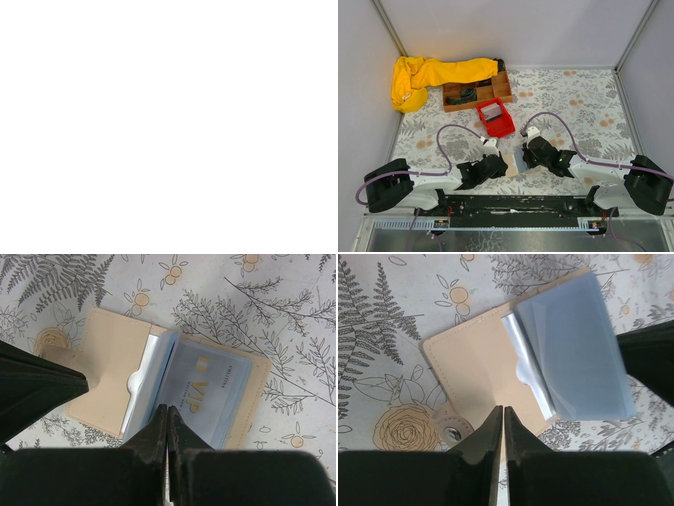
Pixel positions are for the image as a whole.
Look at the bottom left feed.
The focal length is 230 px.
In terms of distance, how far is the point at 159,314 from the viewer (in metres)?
0.195

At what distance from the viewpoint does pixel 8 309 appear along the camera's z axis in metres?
0.226

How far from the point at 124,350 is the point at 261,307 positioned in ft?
0.385

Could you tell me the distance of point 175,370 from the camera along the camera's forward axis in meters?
0.186

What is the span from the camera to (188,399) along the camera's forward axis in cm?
18.5

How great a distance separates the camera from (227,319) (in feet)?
0.605

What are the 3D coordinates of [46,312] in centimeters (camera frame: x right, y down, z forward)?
(-11.7, -6.4, 21.7)

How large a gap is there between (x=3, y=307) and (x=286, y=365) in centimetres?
27.0

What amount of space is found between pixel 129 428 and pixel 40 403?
0.074m

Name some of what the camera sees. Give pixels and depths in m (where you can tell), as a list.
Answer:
- clear sleeves (175,358)
- pocket (112,380): 0.204 m
- cards (207,396): 0.182 m

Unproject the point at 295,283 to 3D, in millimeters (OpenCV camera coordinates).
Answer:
(98, -74, 173)

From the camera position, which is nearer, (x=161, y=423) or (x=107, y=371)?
(x=161, y=423)

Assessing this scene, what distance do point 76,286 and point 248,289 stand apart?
15.2 centimetres

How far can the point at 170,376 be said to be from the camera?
187 millimetres

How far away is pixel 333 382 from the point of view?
17.1 cm

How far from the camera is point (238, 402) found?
17.8cm

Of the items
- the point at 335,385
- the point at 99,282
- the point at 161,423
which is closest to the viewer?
the point at 161,423
